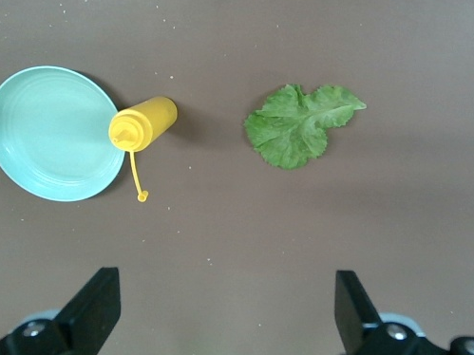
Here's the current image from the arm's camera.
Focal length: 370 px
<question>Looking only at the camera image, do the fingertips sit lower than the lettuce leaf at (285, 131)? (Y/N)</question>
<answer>Y.</answer>
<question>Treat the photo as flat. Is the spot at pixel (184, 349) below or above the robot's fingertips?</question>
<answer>Below.</answer>
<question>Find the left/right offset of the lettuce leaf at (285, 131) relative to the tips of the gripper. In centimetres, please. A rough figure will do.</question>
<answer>Right 6cm.</answer>
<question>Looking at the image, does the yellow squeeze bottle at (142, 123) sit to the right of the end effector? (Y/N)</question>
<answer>N.</answer>
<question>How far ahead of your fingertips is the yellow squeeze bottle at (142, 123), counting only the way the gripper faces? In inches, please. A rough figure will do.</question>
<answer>9in.</answer>
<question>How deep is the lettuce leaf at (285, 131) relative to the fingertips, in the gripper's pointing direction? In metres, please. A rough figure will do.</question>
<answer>0.37m.</answer>
